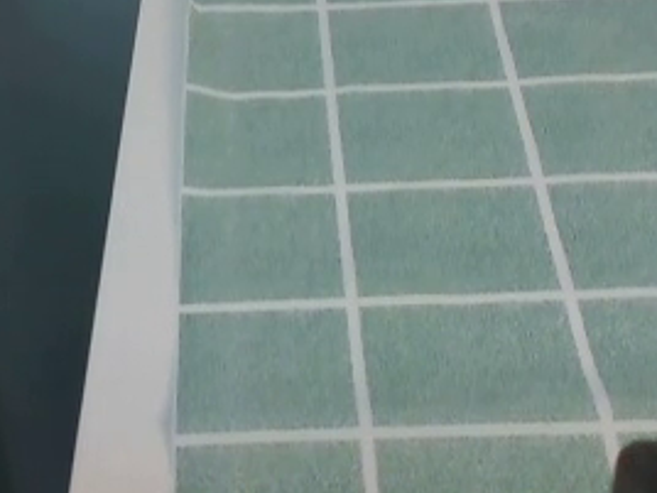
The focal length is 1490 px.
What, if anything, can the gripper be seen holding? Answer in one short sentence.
The gripper isn't seen holding anything.

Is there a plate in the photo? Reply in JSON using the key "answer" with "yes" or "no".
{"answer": "no"}

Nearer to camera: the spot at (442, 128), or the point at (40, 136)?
spot at (442, 128)

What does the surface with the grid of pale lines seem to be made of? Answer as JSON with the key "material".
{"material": "fabric"}

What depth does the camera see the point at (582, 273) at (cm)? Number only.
36.4

